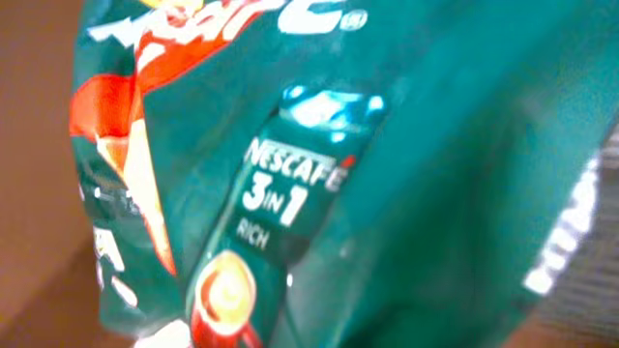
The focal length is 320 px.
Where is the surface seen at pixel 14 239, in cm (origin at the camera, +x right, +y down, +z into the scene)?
(-46.5, 10.0, 48.8)

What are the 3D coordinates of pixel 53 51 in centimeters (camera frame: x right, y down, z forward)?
(-42.7, -20.6, 51.7)

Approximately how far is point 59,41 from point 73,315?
0.454 m

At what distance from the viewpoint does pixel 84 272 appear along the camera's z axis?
0.554 meters

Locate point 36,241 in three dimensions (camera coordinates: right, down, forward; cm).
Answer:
(-45.5, 11.0, 51.6)

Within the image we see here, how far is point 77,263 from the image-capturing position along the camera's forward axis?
571mm

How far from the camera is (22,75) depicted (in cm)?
48.0

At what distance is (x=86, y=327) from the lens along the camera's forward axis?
0.477m

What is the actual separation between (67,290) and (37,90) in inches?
13.23

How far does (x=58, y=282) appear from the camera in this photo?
1.788 feet

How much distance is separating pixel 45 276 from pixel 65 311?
0.267 feet

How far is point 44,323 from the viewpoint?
493mm

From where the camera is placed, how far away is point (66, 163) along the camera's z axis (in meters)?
0.550

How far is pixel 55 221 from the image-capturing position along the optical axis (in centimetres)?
54.2

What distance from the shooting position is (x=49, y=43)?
512 mm
